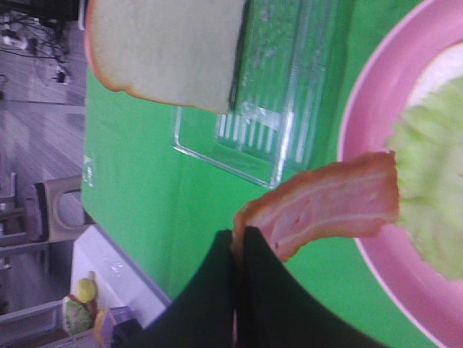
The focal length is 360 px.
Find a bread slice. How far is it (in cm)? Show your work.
Pixel: (161, 51)
Edges: (85, 33), (235, 57)
Apparent span = √((235 − 85)² + (57 − 33)²) = 152 px
True span ≈ 13.1 cm
Depth = focal length × true span / apparent span = 360 × 13.1 / 152 = 31.0 cm
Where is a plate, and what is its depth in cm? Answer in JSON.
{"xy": [430, 299], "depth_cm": 21.2}
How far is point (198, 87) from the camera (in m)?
0.323
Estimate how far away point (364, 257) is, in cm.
22.2
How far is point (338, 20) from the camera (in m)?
0.269
